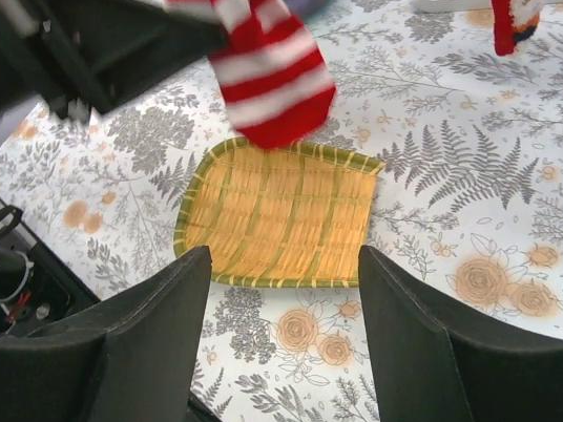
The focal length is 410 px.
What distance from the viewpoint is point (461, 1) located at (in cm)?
46.5

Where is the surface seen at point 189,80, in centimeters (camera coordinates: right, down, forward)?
(-13.3, -18.9, 59.3)

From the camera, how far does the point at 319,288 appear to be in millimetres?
404

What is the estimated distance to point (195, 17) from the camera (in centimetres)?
22.9

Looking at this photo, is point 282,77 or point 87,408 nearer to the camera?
point 87,408

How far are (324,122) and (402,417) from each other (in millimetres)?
231

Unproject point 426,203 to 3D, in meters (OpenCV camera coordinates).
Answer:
(0.142, -0.008, 0.400)

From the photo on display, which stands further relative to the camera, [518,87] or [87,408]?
[518,87]

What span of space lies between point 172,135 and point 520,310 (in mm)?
449

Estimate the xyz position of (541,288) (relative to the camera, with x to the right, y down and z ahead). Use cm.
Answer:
(21.6, 6.4, 33.8)

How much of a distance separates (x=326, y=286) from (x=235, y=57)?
21.0cm

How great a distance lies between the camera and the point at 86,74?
20.7 centimetres

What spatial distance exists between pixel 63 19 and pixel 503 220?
0.366 m

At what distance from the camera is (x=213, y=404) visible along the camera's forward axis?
0.394m

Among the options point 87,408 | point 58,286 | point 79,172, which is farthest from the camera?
point 79,172

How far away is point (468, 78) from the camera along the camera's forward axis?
0.439m

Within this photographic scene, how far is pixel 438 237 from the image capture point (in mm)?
384

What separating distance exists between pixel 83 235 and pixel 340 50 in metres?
0.409

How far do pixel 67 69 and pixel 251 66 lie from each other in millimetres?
103

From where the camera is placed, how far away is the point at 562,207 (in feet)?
1.169

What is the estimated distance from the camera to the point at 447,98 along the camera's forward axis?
17.22 inches

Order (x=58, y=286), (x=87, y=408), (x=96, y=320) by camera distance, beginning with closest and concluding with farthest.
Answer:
(x=87, y=408)
(x=96, y=320)
(x=58, y=286)

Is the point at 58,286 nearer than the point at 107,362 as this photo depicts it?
No
